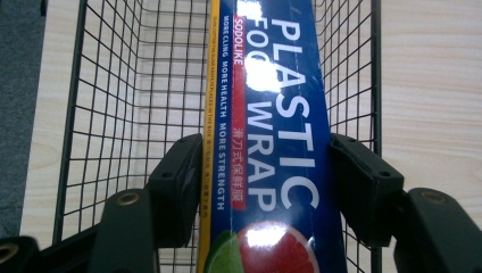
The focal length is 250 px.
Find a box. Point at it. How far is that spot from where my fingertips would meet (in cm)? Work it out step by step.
Where the fingertips would meet: pixel (262, 153), depth ≈ 11.4 cm
Box: pixel (269, 213), depth ≈ 7.4 cm
Forward = object depth - fingertip depth = 7.4 - 11.4 = -4.0 cm
Right of the fingertips ≈ -0.1 cm
Down from the fingertips ≈ 1.5 cm
Distance = sqrt(forward^2 + right^2 + down^2) = sqrt((-4.0)^2 + (-0.1)^2 + 1.5^2) = 4.3 cm
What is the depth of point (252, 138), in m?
0.083
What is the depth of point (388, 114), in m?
0.203
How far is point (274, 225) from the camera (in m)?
0.072
